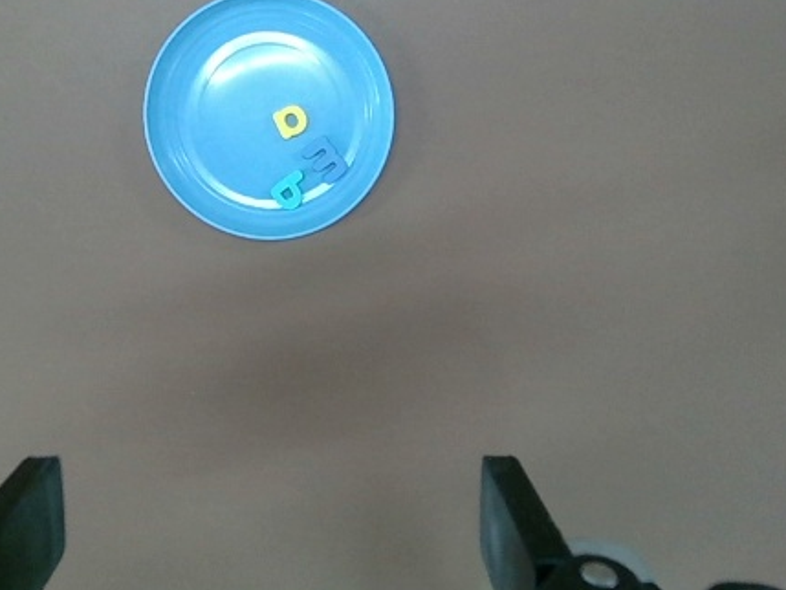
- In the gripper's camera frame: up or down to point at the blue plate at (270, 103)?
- up
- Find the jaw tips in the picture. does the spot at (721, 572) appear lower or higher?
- lower
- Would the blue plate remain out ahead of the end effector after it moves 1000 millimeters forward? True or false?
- false
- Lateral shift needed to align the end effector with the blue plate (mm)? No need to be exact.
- left: 30 millimeters
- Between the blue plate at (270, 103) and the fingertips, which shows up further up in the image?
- the blue plate at (270, 103)
